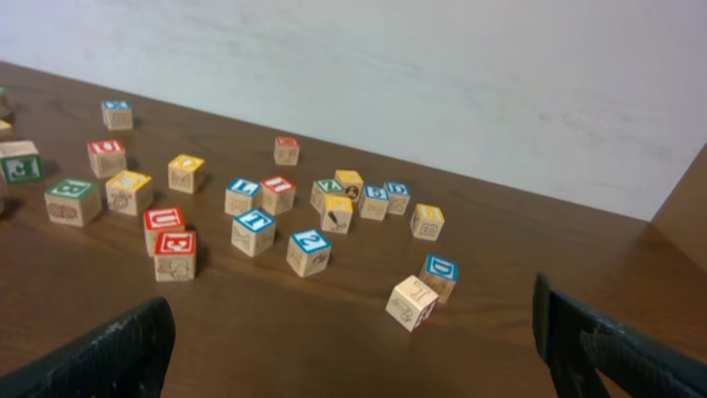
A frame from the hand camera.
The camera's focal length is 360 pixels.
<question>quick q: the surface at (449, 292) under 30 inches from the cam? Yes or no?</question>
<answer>Yes.</answer>
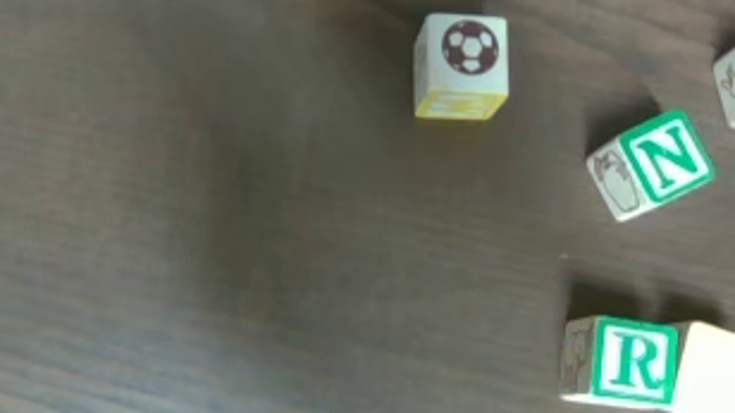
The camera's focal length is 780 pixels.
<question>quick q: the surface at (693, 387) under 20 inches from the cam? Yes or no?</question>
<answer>Yes.</answer>
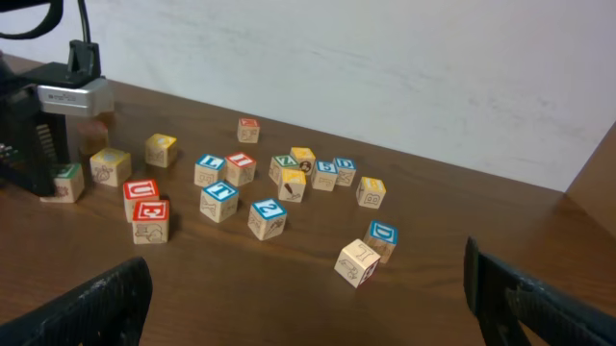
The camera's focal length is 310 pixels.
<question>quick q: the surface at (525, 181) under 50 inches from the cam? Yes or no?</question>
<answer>Yes.</answer>
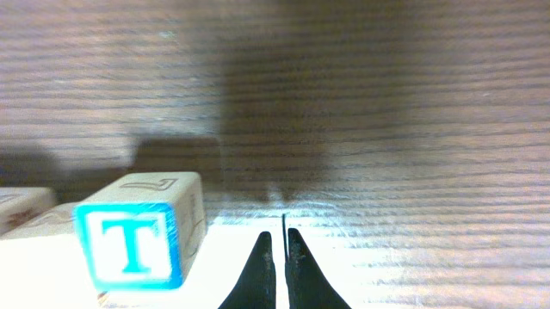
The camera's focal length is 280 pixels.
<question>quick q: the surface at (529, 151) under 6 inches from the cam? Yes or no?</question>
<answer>Yes.</answer>
